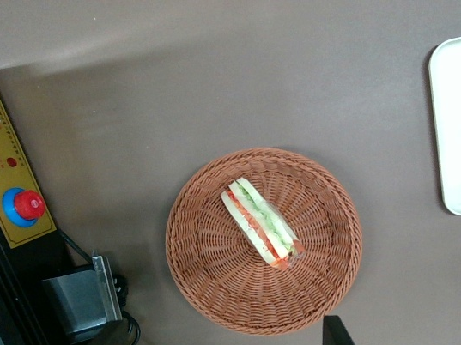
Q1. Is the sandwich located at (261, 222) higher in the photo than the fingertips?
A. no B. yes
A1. B

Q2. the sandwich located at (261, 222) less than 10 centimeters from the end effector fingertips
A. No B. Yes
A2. A

